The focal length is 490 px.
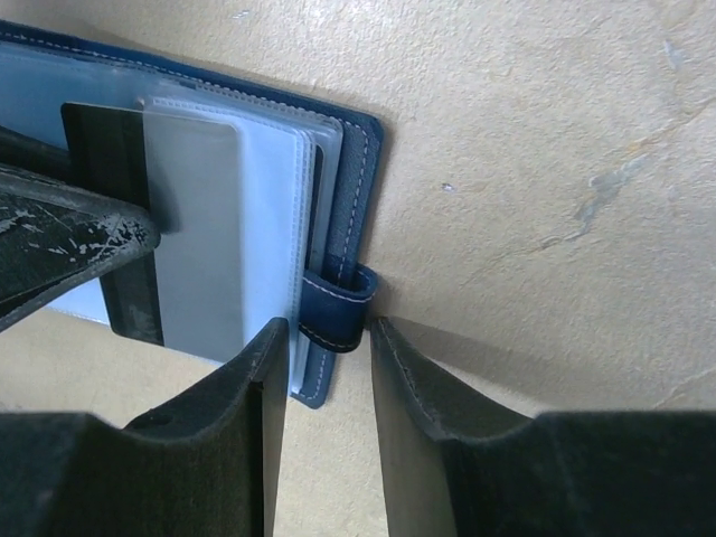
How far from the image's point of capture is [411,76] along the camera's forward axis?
0.389 ft

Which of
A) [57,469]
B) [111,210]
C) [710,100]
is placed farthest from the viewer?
[111,210]

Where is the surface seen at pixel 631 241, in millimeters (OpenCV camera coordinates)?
(63, -6, 115)

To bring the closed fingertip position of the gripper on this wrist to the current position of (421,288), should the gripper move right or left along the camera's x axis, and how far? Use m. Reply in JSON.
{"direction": "right", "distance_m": 0.027}

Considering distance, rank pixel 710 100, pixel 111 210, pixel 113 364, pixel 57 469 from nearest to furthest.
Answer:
pixel 57 469, pixel 710 100, pixel 111 210, pixel 113 364

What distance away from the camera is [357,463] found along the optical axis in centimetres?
18.3

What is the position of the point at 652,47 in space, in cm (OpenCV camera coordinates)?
(5.8, -4.4, 9.9)

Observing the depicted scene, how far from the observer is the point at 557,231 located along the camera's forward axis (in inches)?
4.72

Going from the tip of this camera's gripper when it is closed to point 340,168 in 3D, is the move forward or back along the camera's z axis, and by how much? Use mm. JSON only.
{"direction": "back", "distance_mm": 19}

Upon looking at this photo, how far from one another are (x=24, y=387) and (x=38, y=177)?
0.206 meters

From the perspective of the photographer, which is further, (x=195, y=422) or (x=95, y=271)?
(x=95, y=271)

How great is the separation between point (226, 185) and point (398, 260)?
0.174 ft

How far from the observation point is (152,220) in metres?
0.141

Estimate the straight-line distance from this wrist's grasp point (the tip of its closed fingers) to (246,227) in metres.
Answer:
0.039

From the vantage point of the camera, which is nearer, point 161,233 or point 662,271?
point 662,271

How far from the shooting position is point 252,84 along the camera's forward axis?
133mm

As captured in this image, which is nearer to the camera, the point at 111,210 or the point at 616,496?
the point at 616,496

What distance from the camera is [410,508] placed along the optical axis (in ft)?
0.242

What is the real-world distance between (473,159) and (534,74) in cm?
2.3

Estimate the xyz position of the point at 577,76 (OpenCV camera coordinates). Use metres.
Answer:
(0.047, -0.041, 0.106)

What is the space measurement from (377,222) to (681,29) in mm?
78

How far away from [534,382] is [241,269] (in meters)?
0.092

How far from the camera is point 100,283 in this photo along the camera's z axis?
0.168 m

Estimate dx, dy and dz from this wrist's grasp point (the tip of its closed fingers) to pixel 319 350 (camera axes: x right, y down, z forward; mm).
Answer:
(-4, 9, 8)

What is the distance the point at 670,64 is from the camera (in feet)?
0.325

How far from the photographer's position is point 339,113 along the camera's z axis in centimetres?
12.6

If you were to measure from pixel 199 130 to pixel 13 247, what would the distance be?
2.25 inches
